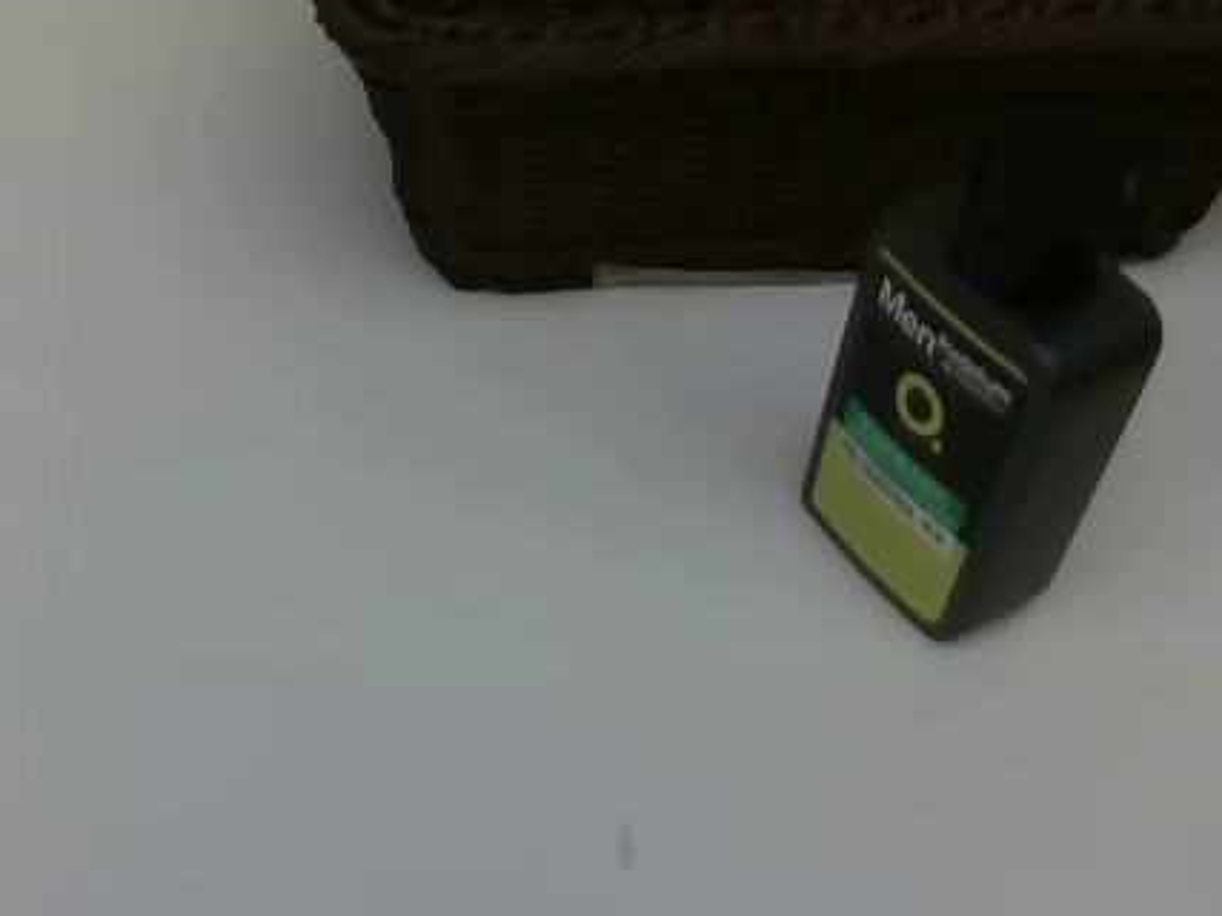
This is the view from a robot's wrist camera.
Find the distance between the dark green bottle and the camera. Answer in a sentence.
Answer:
Along the camera's viewing axis, the dark green bottle is 0.380 m out.
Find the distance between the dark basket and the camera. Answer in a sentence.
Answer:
Along the camera's viewing axis, the dark basket is 0.465 m out.
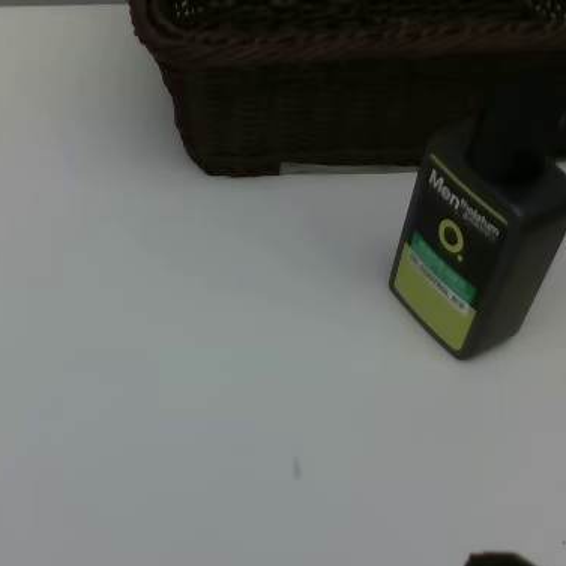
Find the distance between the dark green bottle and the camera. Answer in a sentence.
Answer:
Along the camera's viewing axis, the dark green bottle is 0.382 m out.
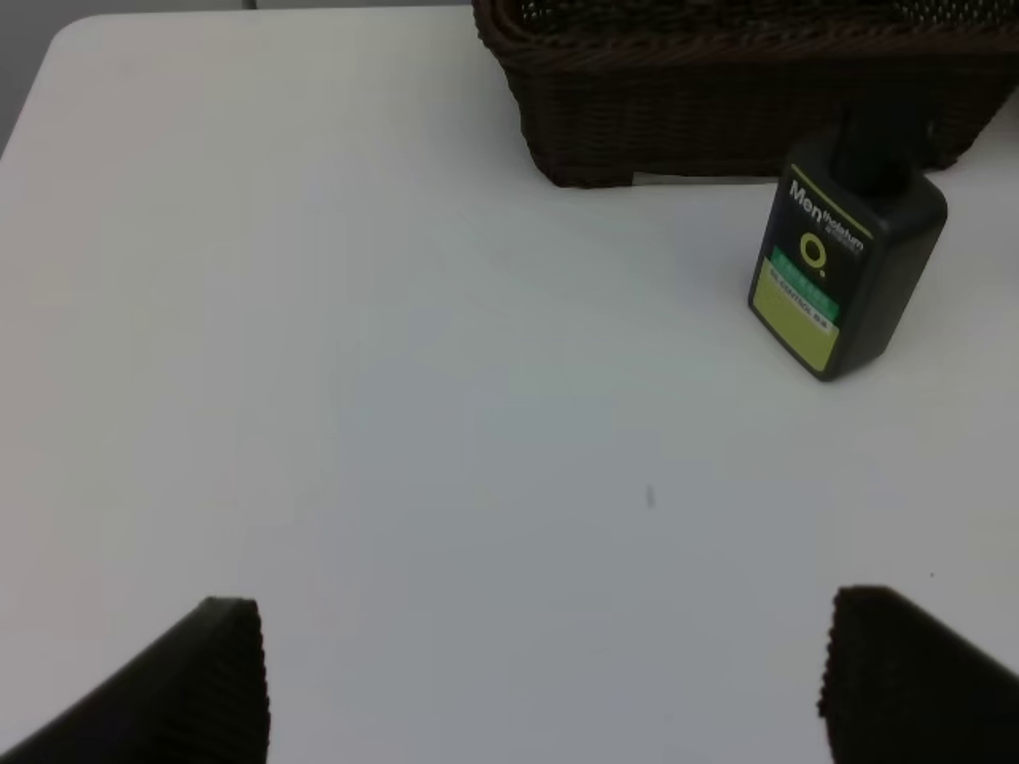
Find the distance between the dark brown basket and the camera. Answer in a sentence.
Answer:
Along the camera's viewing axis, the dark brown basket is 0.467 m out.
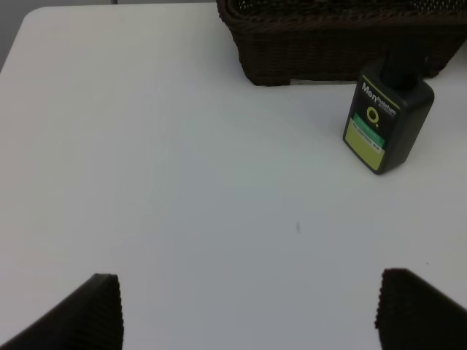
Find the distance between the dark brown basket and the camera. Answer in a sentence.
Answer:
Along the camera's viewing axis, the dark brown basket is 0.475 m out.
